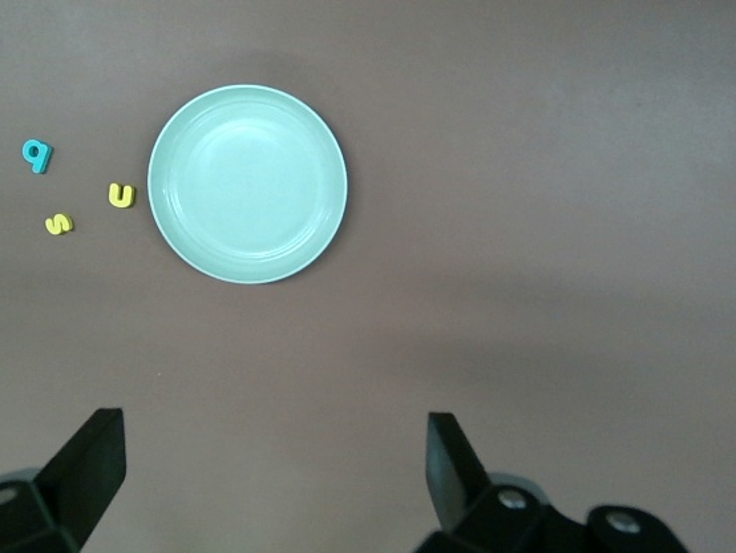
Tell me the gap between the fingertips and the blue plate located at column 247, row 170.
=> 39 cm.
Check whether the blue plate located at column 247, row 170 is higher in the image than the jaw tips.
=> Yes.
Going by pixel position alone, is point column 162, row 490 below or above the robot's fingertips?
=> Below.
